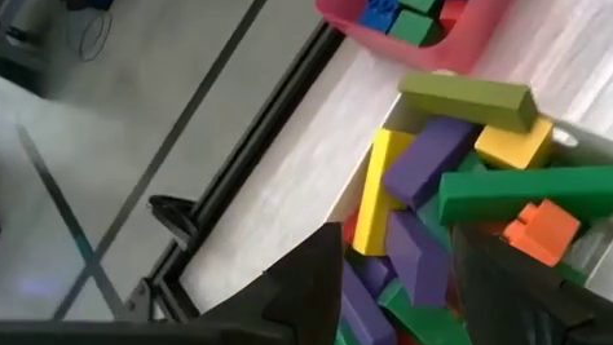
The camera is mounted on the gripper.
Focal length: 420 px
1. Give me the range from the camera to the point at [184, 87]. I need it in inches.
About 75.4 inches.
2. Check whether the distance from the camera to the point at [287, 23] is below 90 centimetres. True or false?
False.
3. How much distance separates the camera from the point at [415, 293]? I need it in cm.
About 17.8 centimetres.
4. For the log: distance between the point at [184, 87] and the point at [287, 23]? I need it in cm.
About 57.1 centimetres.
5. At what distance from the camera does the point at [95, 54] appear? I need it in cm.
About 242.3 centimetres.
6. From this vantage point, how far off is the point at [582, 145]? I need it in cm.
About 20.5 centimetres.
